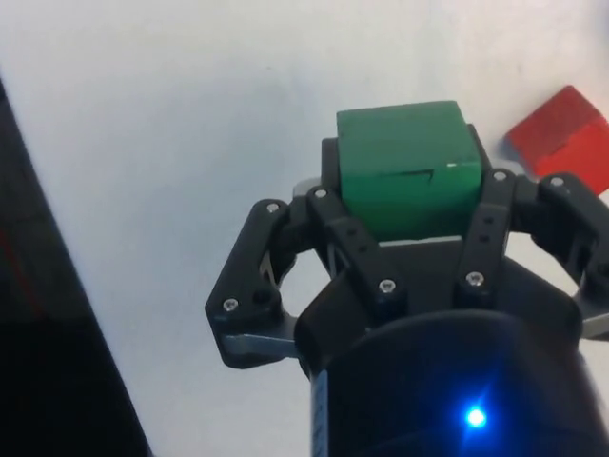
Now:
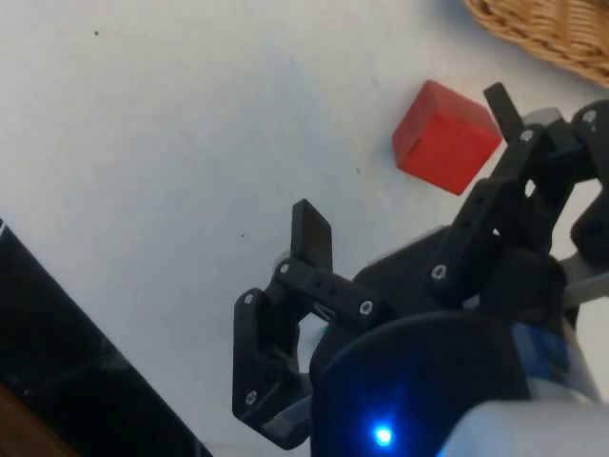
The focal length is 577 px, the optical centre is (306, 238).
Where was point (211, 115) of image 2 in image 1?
[331, 52]
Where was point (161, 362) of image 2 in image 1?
[138, 321]
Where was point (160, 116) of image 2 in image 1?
[272, 34]
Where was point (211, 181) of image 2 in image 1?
[295, 128]
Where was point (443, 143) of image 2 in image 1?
[590, 153]
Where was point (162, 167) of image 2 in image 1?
[246, 95]
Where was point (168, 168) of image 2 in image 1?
[253, 98]
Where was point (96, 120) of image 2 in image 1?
[193, 15]
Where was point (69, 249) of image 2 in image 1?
[86, 163]
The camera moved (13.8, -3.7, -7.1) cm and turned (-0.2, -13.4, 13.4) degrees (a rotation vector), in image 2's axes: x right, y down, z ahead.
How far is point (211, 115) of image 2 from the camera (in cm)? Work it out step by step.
Same point in image 1: (331, 52)
Lens distortion: small
Without the rotation = (331, 52) rotated by (0.2, 13.4, -13.4) degrees = (423, 27)
Parallax in x = 423 - 211 = 212 px
Pixels from centre = 423 - 306 = 117 px
Depth = (focal length · move right - pixels from centre · move ahead) / parallax = (577 · 13.8 - 117 · (-7.1)) / 212 = (7962.6 - (-830.7)) / 212 = 8793.3 / 212 = 41.5 cm
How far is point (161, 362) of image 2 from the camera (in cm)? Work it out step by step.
Same point in image 1: (138, 321)
Lens distortion: small
Without the rotation = (138, 321) rotated by (0.2, 13.4, -13.4) degrees = (299, 336)
Parallax in x = 299 - 161 = 138 px
Pixels from centre = 299 - 306 = -7 px
Depth = (focal length · move right - pixels from centre · move ahead) / parallax = (577 · 13.8 - (-7) · (-7.1)) / 138 = (7962.6 - 49.7) / 138 = 7912.9 / 138 = 57.3 cm
